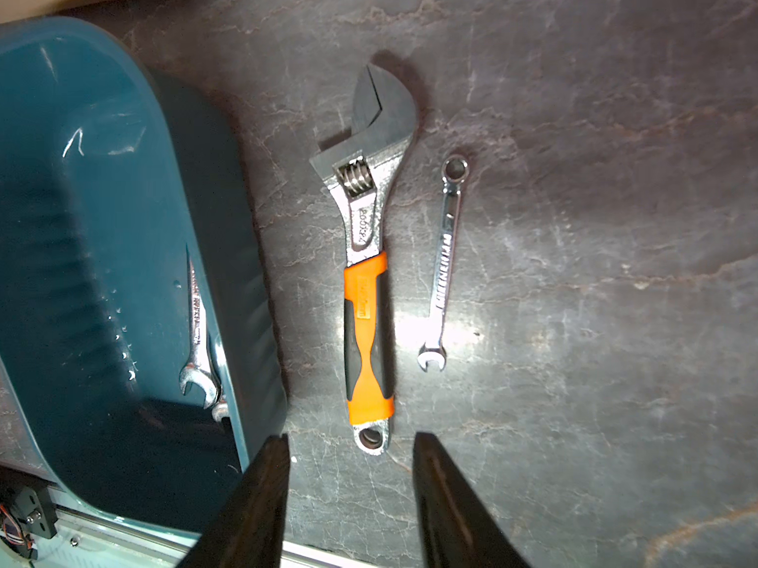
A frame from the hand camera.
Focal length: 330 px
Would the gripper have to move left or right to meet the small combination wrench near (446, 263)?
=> The small combination wrench near (446, 263) is positioned to the gripper's right.
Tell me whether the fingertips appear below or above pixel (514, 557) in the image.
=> The fingertips appear above pixel (514, 557) in the image.
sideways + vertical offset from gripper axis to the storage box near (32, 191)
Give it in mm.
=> To center the storage box near (32, 191) on the tool axis, the gripper moves 202 millimeters to the left and 34 millimeters up.
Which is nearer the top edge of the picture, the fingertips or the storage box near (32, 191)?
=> The storage box near (32, 191) is closer to the top edge than the fingertips.
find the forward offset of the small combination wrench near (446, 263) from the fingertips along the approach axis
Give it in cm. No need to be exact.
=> Measured along the approach axis, the fingertips are short of the small combination wrench near (446, 263) by 9 centimeters.
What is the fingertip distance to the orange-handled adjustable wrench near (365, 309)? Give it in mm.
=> The orange-handled adjustable wrench near (365, 309) lies roughly 90 millimeters from the fingertips.
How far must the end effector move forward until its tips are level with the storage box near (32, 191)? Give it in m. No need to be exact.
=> In the gripper's forward direction, the gap from the tips to the storage box near (32, 191) measures 0.14 meters.
